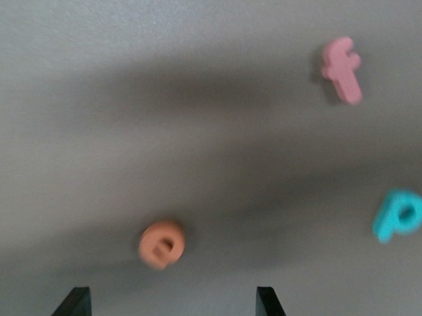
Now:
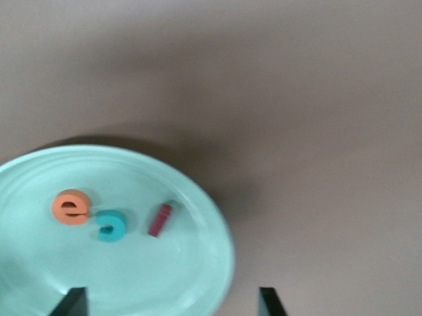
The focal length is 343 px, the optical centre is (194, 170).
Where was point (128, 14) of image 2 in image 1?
out of view
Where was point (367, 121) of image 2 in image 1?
[82, 199]
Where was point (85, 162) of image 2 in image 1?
out of view
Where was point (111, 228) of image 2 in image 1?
out of view
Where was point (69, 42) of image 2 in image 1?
out of view
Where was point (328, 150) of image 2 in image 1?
[38, 230]
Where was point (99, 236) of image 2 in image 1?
out of view
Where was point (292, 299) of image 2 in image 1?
out of view
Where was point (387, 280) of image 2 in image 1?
out of view
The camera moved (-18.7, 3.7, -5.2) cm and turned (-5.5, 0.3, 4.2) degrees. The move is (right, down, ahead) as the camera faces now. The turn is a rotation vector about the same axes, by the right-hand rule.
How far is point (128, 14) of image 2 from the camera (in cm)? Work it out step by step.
In image 1: out of view, so can't triangulate
Depth: about 19.6 cm
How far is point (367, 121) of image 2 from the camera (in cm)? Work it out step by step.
In image 1: (82, 199)
Lens distortion: small
With the camera's turn undone = (82, 199) rotated by (5.5, -0.3, -4.2) degrees = (82, 174)
Shift in x = 82 - 367 = -285 px
Pixels from centre = 82 - 194 = -112 px
Depth = (focal length * move right - pixels from centre * move ahead) / shift = (343 * (-18.7) - (-112) * (-5.2)) / (-285) = (-6414.1 - 582.4) / (-285) = -6996.5 / (-285) = 24.5 cm
